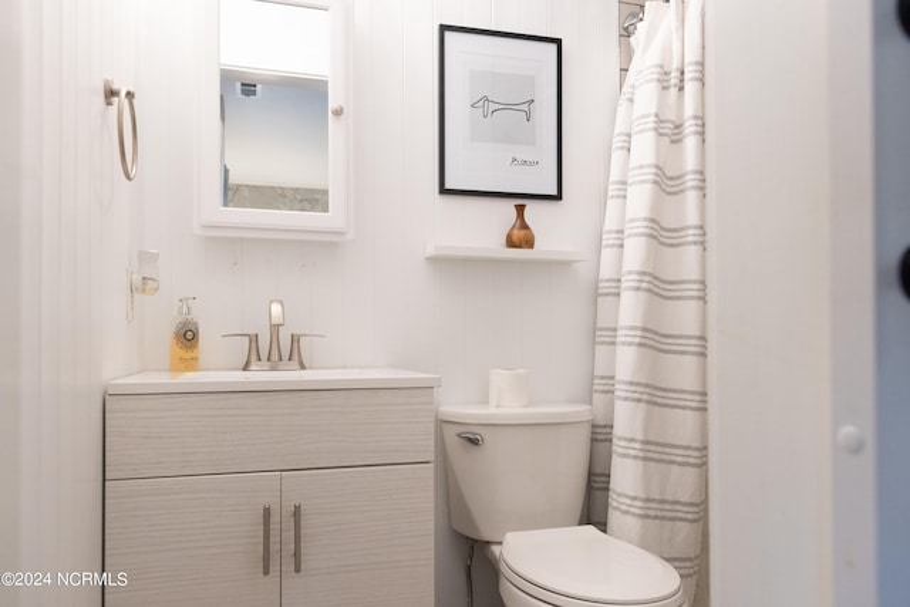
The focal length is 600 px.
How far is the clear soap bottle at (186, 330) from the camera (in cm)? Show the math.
Opposite edges: (184, 296), (184, 372)
True size ≈ 19.8 cm
Size in the image = 372 − 296 = 76 px
Depth = focal length × true size ÷ size in the image = 600 × 19.8 ÷ 76 = 156.3 cm
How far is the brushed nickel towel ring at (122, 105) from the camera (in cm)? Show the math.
Opposite edges: (120, 87), (127, 180)
True size ≈ 19.7 cm
Size in the image = √((127 − 120)² + (180 − 87)²) = 93 px
Depth = focal length × true size ÷ size in the image = 600 × 19.7 ÷ 93 = 127.1 cm
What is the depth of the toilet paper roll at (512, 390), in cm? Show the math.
Opposite edges: (488, 388), (530, 388)
True size ≈ 12.2 cm
Size in the image = 530 − 488 = 42 px
Depth = focal length × true size ÷ size in the image = 600 × 12.2 ÷ 42 = 174.3 cm
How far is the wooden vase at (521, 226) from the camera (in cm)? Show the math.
Opposite edges: (520, 203), (520, 249)
True size ≈ 14.2 cm
Size in the image = 249 − 203 = 46 px
Depth = focal length × true size ÷ size in the image = 600 × 14.2 ÷ 46 = 185.2 cm
